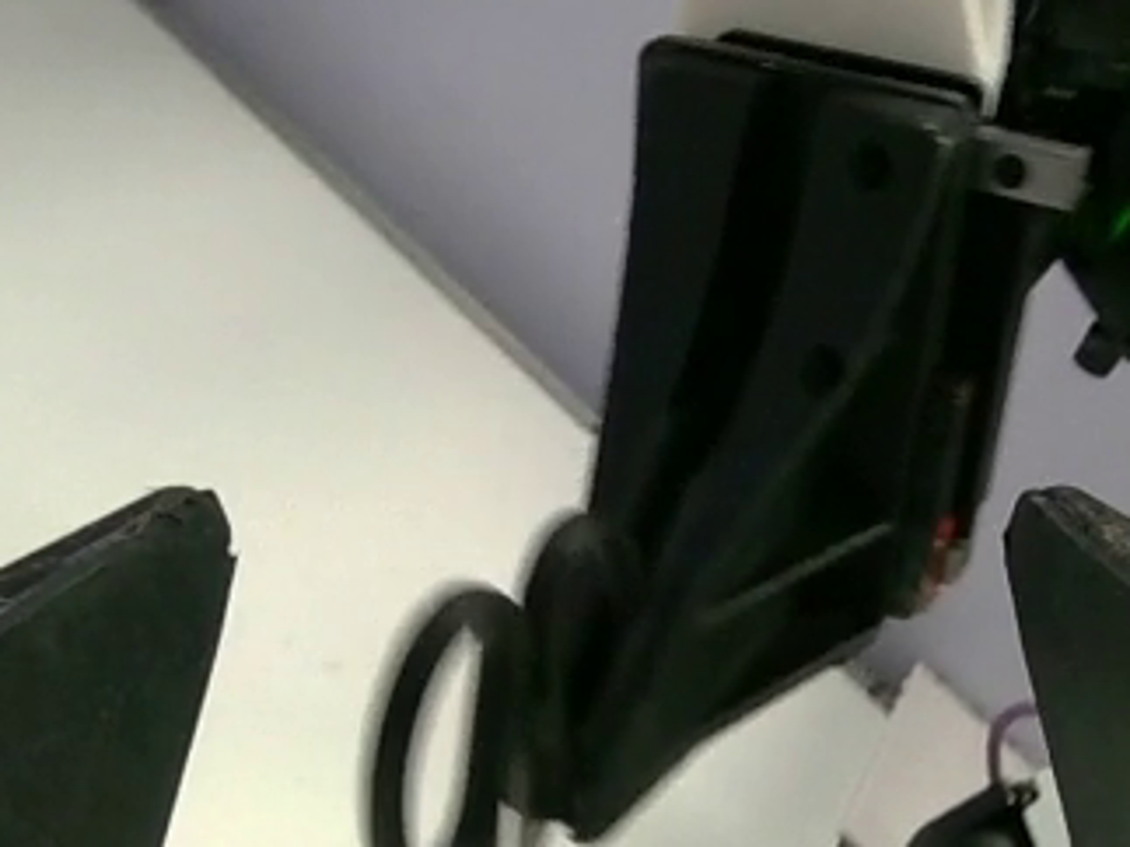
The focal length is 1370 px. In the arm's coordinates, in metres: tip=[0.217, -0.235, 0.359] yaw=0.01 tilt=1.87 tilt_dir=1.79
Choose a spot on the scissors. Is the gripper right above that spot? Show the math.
Scissors: pixel (537, 649)
Spot straight below the gripper: (443, 722)
Gap right in the picture ≈ 0.012 m
Gap up in the picture ≈ 0.023 m
Picture right, in the arm's axes = (cos(yaw), sin(yaw)) = (cos(0.01), sin(0.01)) = (1.000, 0.010)
Picture up, in the arm's axes = (-sin(yaw), cos(yaw)) = (-0.010, 1.000)
Move = gap right × picture right + gap up × picture up = 0.012 × (1.000, 0.010) + 0.023 × (-0.010, 1.000) = (0.012, 0.023) m
Goal = tip + move = (0.217, -0.235) + (0.012, 0.023) = (0.229, -0.212) m
Length of the move = √(0.012² + 0.023²) = 0.026 m
Lined up (within 0.02 m)? 0.026 ≥ 0.02, so no
